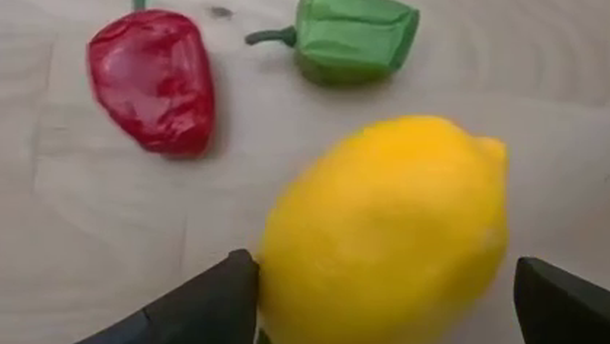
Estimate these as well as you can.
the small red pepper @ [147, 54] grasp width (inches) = 1.3
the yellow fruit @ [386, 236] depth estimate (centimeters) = 9.8
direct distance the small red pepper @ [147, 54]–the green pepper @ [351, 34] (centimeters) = 5.1
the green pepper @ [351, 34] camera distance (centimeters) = 12.0
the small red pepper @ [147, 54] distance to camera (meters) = 0.116
